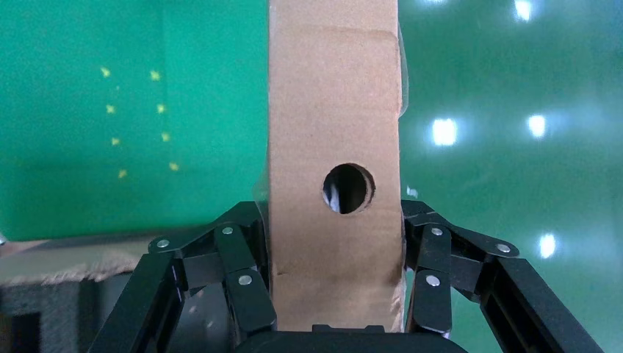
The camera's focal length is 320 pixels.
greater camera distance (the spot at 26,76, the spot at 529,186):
the spot at 529,186
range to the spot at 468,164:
674 mm
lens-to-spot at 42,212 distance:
481 mm
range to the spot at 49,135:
487 mm
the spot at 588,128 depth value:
769 mm
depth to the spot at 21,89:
479 mm
